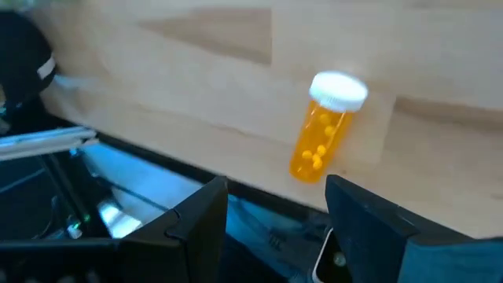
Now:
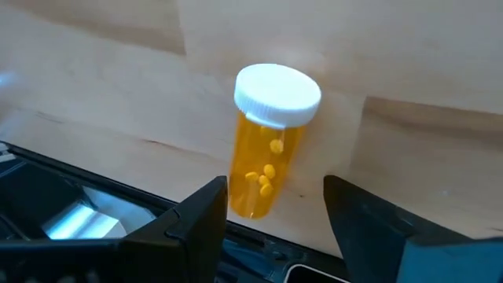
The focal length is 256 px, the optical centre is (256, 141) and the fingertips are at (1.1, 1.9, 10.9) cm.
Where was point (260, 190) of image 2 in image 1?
[313, 165]
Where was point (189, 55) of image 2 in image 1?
[273, 65]
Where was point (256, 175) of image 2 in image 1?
[310, 154]
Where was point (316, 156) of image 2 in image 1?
[358, 140]
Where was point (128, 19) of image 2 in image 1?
[233, 39]
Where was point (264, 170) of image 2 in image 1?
[317, 149]
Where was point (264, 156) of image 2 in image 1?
[319, 138]
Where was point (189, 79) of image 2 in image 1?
[270, 82]
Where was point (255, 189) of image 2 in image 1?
[310, 163]
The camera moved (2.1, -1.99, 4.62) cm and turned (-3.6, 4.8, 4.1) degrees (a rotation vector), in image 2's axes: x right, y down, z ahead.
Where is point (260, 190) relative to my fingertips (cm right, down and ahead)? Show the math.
Match in image 1: (313, 165)
Lens distortion: small
Corrected for the turn = (313, 165) rotated by (3.6, -4.8, -4.1) degrees = (292, 145)
Shift in y = 145 - 190 = -45 px
Pixels from centre = 145 - 141 = 4 px
Depth = (focal length * move down - pixels from centre * move ahead) / shift = (256 * (-1.99) - 4 * 4.62) / (-45) = (-509.44 - 18.48) / (-45) = -527.92 / (-45) = 11.7 cm
Right of the camera = (x - centre x) * depth / focal length = (260 - 256) * 11.7 / 256 = 0.2 cm
Down from the camera = (y - centre y) * depth / focal length = (190 - 141) * 11.7 / 256 = 2.2 cm
Offset = (right, down, depth) - fingertips = (0.2, 2.2, 11.7) - (1.1, 1.9, 10.9) = (-0.9, 0.3, 0.8) cm
Between the fingers? maybe
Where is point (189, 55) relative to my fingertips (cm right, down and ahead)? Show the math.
Match in image 1: (273, 65)
Lens distortion: small
Corrected for the turn = (273, 65) rotated by (3.6, -4.8, -4.1) degrees = (246, 47)
Shift in x = 246 - 189 = 57 px
Pixels from centre = 246 - 256 = -10 px
Depth = (focal length * move right - pixels from centre * move ahead) / shift = (256 * 2.1 - (-10) * 4.62) / 57 = (537.6 - (-46.2)) / 57 = 583.8 / 57 = 10.2 cm
Right of the camera = (x - centre x) * depth / focal length = (189 - 256) * 10.2 / 256 = -2.7 cm
Down from the camera = (y - centre y) * depth / focal length = (55 - 141) * 10.2 / 256 = -3.4 cm
Offset = (right, down, depth) - fingertips = (-2.7, -3.4, 10.2) - (1.1, 1.9, 10.9) = (-3.8, -5.3, -0.7) cm
Between the fingers? no
